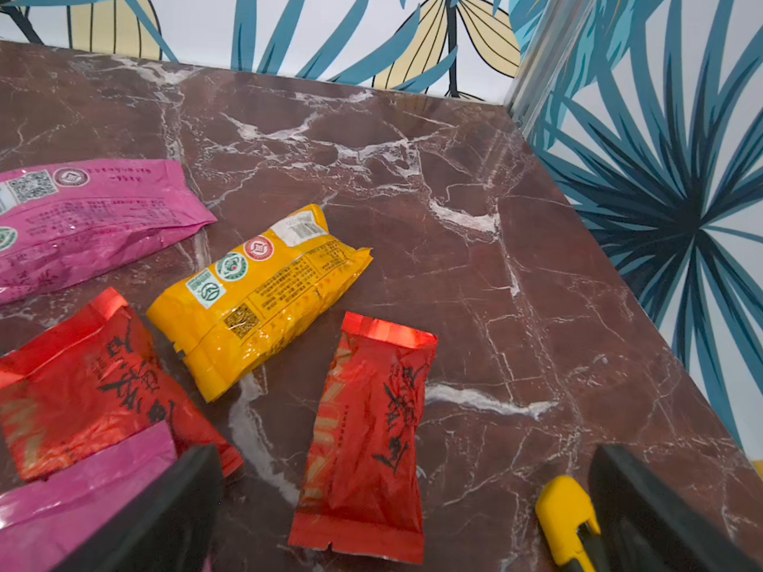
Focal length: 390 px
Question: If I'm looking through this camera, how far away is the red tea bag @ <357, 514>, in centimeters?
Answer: Close to 16.4 centimeters.

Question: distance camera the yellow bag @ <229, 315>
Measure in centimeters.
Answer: That's 19.2 centimeters.

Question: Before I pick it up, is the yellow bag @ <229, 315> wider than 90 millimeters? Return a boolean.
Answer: False

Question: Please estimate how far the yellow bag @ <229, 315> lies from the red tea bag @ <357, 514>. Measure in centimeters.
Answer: Approximately 10.2 centimeters.

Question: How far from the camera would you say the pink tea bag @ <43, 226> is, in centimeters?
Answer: Maybe 19.3 centimeters.

